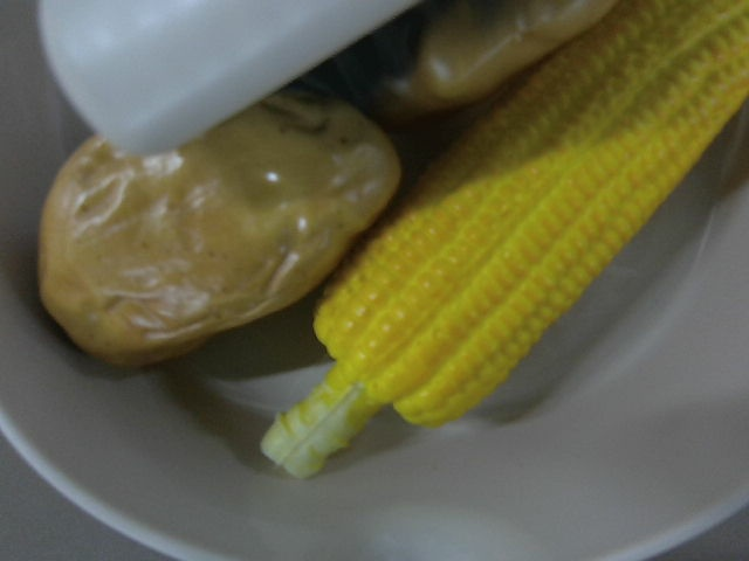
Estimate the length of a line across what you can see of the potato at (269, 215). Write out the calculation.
Physical size ≈ 8.7 cm
Opposite edges: (39, 269), (398, 185)
Size in the image = √((398 - 39)² + (269 - 185)²) = 369 px
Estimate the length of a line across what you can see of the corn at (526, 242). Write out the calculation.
Physical size ≈ 4.7 cm
Opposite edges: (439, 165), (582, 293)
Size in the image = √((582 - 439)² + (293 - 165)²) = 192 px
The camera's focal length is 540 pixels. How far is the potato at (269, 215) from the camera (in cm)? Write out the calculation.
Distance = focal length · physical size / size in the image = 540 · 8.7 / 369 = 12.7 cm
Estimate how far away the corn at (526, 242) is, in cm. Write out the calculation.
Distance = focal length · physical size / size in the image = 540 · 4.7 / 192 = 13.2 cm
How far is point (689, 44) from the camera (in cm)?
12.5
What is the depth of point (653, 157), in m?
0.127
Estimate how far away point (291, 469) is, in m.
0.140
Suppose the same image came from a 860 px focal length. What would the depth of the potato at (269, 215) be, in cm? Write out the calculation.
Distance = focal length · physical size / size in the image = 860 · 8.7 / 369 = 20.3 cm
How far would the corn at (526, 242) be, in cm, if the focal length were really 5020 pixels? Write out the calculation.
Distance = focal length · physical size / size in the image = 5020 · 4.7 / 192 = 122.9 cm
